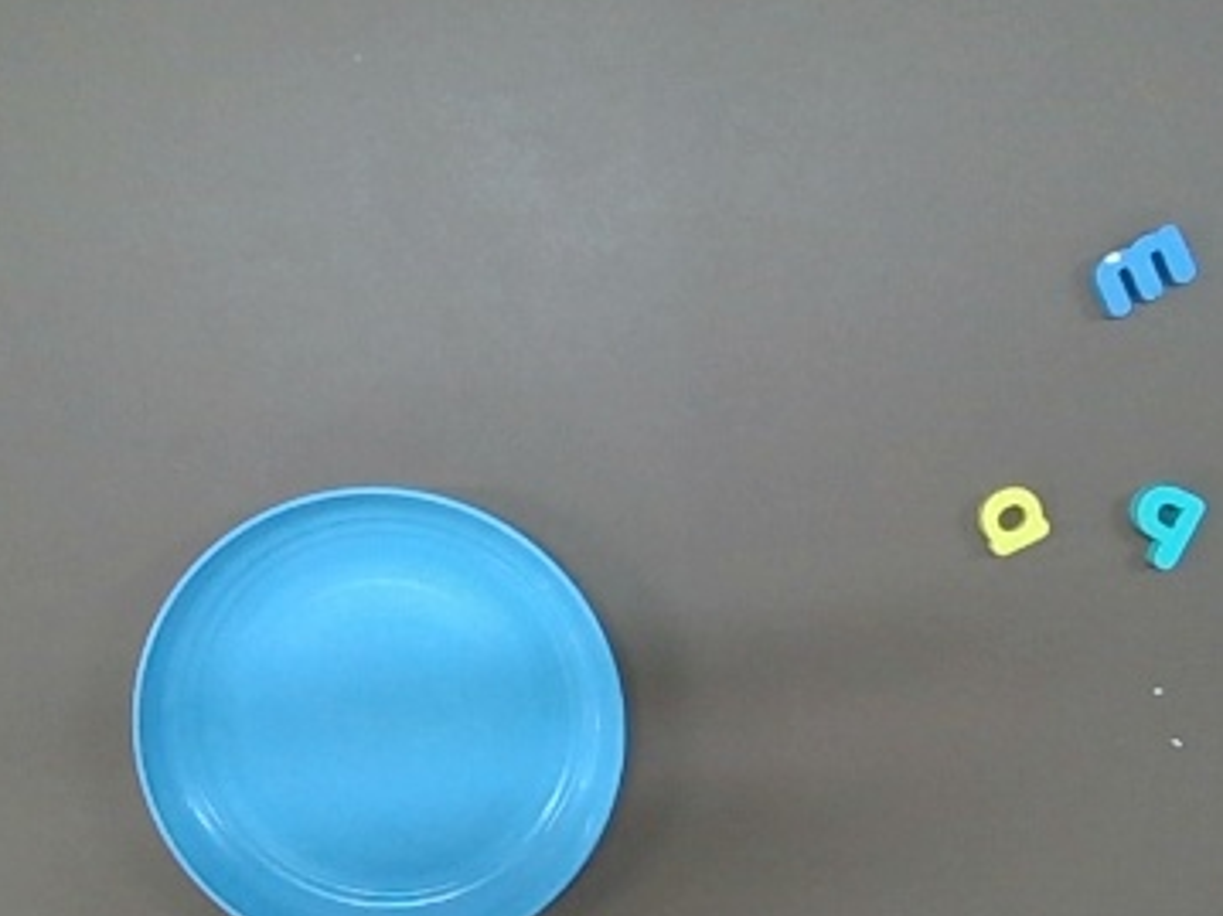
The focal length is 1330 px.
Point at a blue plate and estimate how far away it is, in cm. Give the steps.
Position in the image: (376, 716)
Opposite edges: (134, 725), (625, 725)
Apparent span = 625 − 134 = 491 px
Real span ≈ 19.6 cm
Distance from the camera = focal length × real span ÷ apparent span = 1330 × 19.6 ÷ 491 = 53.1 cm
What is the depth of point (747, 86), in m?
0.51
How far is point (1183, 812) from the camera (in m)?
0.55
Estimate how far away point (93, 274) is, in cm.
52.5
